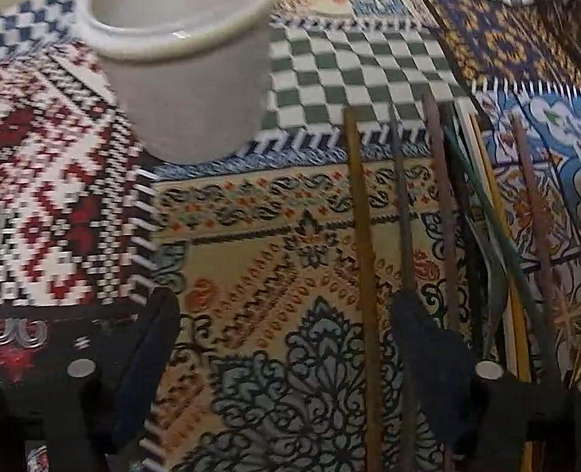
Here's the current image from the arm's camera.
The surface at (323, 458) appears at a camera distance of 14cm.
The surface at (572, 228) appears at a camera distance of 19cm.
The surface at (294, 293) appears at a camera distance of 17cm.
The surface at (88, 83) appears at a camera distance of 21cm.
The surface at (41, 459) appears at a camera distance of 13cm.
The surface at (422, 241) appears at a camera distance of 18cm.
